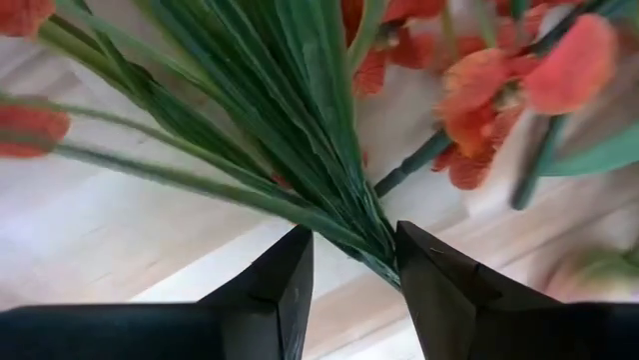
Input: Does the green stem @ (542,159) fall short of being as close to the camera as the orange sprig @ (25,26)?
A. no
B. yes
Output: B
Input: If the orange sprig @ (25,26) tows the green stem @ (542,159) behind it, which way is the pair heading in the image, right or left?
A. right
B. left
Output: B
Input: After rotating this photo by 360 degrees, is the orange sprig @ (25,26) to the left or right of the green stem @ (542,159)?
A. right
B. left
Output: B
